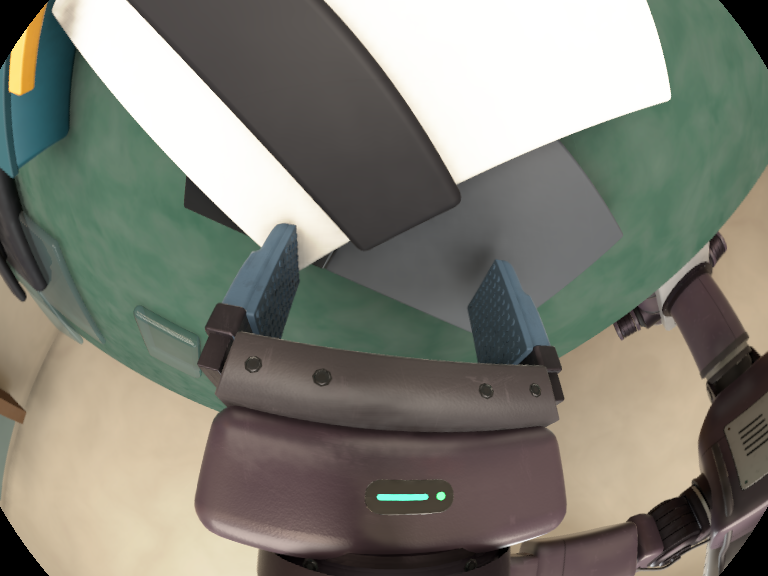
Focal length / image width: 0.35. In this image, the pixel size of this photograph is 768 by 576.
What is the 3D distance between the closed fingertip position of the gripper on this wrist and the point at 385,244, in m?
0.015

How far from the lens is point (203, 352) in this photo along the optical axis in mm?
64

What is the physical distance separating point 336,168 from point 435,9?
0.067m

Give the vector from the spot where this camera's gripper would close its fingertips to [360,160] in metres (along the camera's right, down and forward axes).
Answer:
(-0.012, -0.035, -0.047)

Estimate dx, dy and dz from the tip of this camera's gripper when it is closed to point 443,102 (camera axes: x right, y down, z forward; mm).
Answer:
(16, -54, -57)

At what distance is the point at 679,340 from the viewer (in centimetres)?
85.0

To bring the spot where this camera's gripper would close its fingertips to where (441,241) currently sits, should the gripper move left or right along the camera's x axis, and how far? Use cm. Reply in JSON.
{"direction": "right", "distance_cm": 2.5}

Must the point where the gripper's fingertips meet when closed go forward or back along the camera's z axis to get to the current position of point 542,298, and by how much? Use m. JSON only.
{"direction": "forward", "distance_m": 0.029}

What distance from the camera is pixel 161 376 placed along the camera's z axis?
0.416 m

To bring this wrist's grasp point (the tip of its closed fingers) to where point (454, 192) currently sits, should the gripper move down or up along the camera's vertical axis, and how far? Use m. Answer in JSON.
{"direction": "up", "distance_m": 0.027}

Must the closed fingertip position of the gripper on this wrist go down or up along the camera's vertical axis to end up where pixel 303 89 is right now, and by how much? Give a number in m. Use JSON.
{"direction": "up", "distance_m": 0.054}

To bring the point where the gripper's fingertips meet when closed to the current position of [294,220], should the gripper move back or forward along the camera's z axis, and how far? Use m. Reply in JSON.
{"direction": "back", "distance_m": 0.020}

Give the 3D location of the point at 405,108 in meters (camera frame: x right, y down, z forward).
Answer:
(0.007, -0.057, 0.071)

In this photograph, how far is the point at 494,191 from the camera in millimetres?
110

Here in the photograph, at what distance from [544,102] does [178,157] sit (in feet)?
0.499

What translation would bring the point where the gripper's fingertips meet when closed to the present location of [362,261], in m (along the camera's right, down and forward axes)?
(-0.016, -0.006, 0.013)

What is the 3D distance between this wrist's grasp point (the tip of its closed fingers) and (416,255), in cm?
1.8

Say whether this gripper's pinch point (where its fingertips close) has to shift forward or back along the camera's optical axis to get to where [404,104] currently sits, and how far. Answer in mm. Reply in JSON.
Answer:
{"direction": "back", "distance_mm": 60}

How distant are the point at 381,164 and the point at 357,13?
0.056m

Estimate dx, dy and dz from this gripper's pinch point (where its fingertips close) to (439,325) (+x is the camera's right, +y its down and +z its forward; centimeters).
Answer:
(4.3, 4.1, 9.0)
